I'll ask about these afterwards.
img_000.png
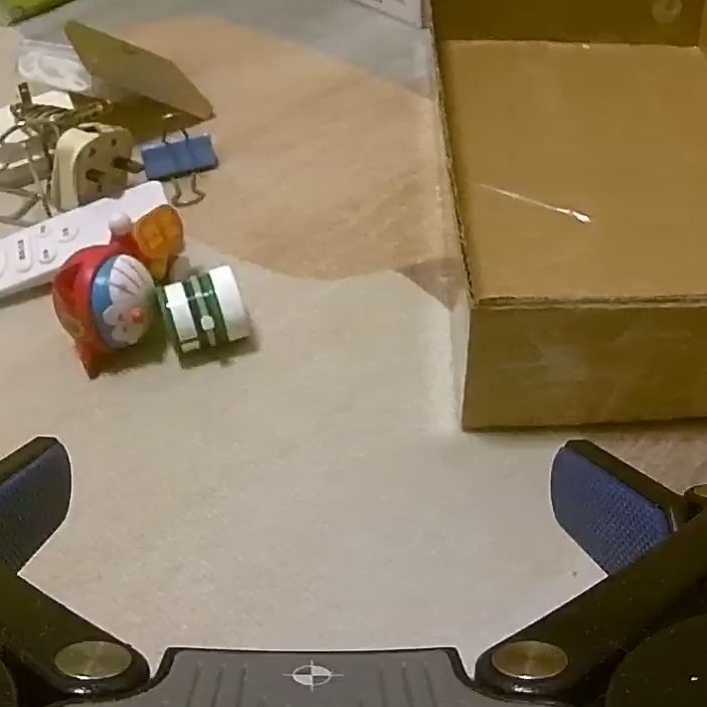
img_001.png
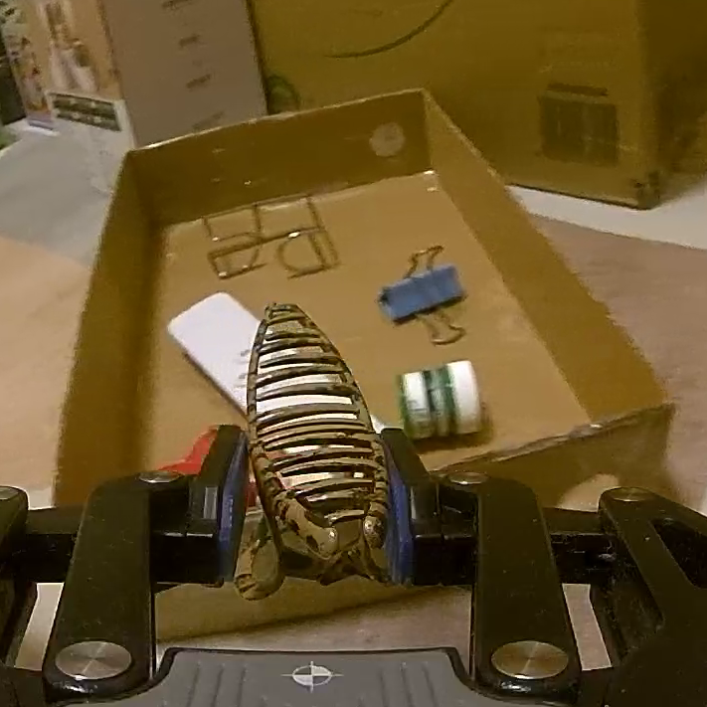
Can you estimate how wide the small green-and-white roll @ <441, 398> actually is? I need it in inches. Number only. 1.4
